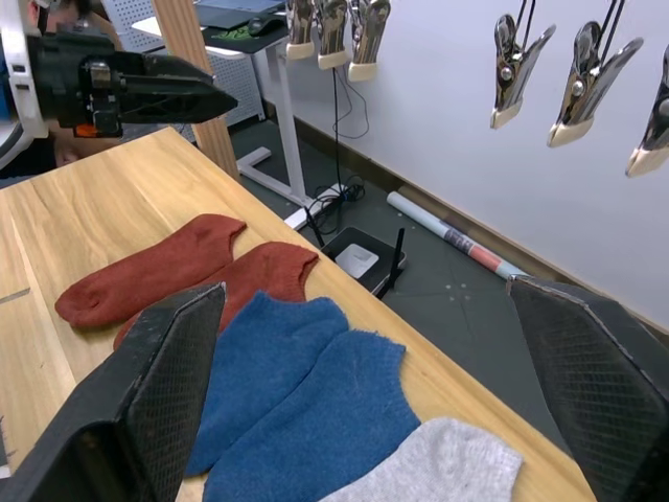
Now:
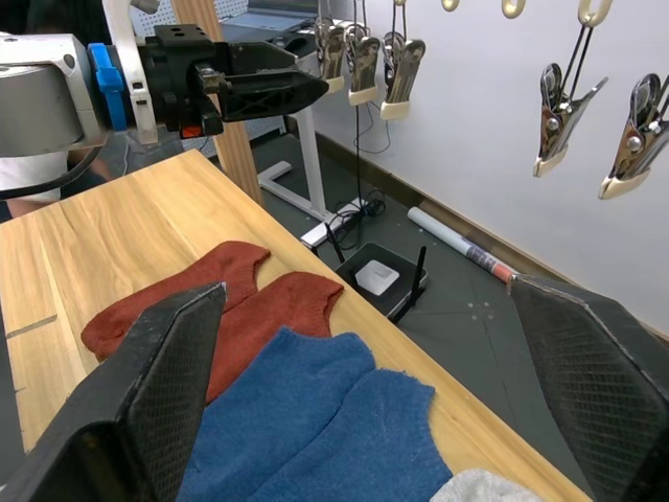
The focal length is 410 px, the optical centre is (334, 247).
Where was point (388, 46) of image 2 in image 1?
[355, 7]
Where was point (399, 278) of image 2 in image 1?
[379, 261]
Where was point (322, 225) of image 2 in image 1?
[302, 210]
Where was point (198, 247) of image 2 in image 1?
[173, 221]
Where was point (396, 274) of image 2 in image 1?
[375, 257]
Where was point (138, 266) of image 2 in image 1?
[113, 240]
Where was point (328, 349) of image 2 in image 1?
[303, 313]
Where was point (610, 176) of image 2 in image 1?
[557, 122]
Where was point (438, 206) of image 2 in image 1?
[417, 190]
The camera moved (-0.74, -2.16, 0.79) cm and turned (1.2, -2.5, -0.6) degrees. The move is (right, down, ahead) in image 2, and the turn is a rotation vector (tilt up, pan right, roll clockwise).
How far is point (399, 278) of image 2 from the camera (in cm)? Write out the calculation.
Same point in image 1: (379, 261)
Lens distortion: small
Without the rotation = (379, 261) rotated by (-1.2, 2.5, 0.6) degrees = (397, 270)
Parallax in y = 270 − 278 = -8 px, too small to triangulate
Depth by eye ≈ 113.3 cm
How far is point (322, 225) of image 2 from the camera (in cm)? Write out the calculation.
Same point in image 1: (302, 210)
Lens distortion: small
Without the rotation = (302, 210) rotated by (-1.2, 2.5, 0.6) degrees = (320, 218)
Parallax in y = 218 − 225 = -7 px, too small to triangulate
Depth by eye ≈ 137.8 cm
